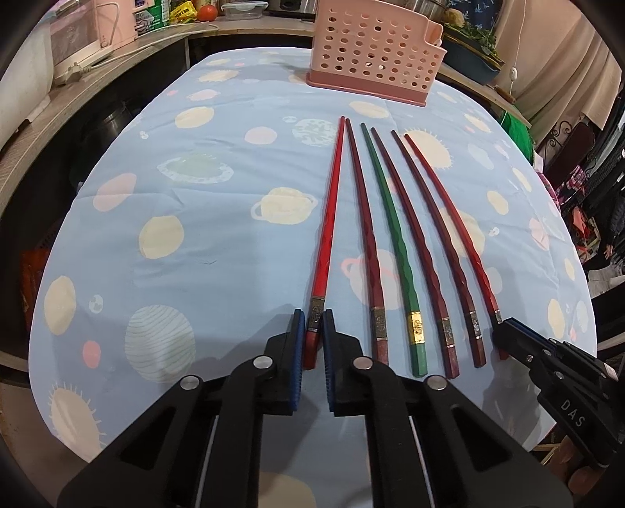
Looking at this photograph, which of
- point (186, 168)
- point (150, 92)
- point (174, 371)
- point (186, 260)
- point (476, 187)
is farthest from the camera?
point (150, 92)

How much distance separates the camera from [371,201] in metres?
0.176

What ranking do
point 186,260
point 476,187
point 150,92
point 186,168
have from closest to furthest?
point 186,260 → point 186,168 → point 476,187 → point 150,92

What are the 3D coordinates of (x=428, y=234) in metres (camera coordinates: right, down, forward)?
(0.088, -0.015, 0.169)

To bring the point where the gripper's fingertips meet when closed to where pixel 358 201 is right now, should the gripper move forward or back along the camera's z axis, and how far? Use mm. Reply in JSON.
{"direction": "forward", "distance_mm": 44}

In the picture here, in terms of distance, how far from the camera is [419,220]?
17.4cm

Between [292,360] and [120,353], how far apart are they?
0.110 metres

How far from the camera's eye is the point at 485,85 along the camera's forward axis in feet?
1.813

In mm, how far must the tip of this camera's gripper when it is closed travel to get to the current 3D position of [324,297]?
13

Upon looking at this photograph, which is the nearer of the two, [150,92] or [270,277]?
[270,277]

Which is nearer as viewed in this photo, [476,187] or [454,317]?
[454,317]

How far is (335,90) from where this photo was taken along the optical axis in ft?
0.889

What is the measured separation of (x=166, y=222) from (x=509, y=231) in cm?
31.1

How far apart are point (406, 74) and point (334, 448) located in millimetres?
403

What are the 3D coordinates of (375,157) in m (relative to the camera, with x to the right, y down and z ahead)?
(0.056, -0.087, 0.200)

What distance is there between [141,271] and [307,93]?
0.889 ft

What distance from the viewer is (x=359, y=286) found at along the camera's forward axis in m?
0.142

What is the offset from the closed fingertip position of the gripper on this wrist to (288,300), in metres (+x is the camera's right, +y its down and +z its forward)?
(-0.013, -0.008, 0.002)

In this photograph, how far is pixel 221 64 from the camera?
1.003ft

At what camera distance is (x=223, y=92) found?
0.790 feet

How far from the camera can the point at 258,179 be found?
172 mm

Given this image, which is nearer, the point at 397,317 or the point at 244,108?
the point at 397,317

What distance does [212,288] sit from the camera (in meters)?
0.129

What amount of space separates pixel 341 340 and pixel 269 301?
0.051 metres

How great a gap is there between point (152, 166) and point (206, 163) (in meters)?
0.055

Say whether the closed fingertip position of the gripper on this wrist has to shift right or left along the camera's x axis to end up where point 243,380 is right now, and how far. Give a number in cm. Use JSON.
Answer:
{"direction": "left", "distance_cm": 2.2}

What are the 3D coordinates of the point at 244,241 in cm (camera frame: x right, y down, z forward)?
(-4.3, -0.7, 14.6)
